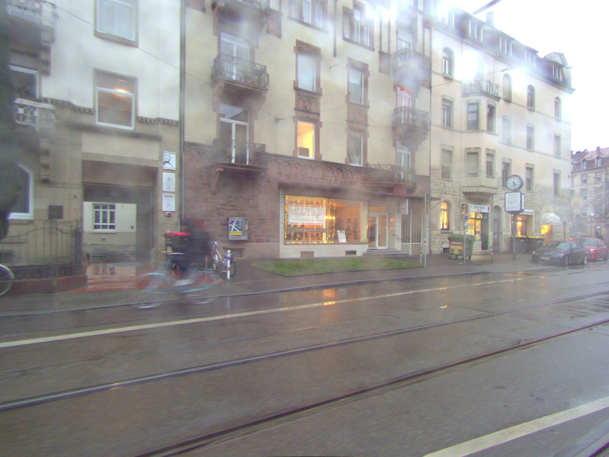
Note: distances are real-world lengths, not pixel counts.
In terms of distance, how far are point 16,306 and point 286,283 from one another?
6.28 metres

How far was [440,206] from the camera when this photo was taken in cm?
2662

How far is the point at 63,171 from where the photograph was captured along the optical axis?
13860 millimetres

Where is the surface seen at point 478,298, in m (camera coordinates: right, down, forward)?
(4.20, 1.61, 8.93)

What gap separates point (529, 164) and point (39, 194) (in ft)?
116

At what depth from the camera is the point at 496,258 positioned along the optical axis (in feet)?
73.5

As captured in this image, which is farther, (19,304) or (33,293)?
(33,293)

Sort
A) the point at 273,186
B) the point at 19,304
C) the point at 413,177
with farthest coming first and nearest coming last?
1. the point at 413,177
2. the point at 273,186
3. the point at 19,304

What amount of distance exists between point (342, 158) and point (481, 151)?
12.0 m

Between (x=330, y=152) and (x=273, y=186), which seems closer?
(x=273, y=186)

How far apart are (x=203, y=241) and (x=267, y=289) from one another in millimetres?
2847

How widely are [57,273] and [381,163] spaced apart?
1797cm

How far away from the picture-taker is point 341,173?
21192 mm

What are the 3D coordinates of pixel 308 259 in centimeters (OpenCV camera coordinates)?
(18, 129, 1631)

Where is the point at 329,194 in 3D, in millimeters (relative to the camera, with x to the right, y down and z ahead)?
(1398, -1797, 20718)

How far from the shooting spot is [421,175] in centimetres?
2490

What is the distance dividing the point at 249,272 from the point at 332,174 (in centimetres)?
1007

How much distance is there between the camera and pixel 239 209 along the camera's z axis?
17827mm

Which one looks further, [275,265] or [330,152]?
[330,152]

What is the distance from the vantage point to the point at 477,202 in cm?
2812

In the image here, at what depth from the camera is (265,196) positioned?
734 inches

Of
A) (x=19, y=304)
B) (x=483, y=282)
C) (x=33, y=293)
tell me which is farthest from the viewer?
(x=483, y=282)

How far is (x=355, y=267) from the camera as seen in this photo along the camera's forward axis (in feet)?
47.0
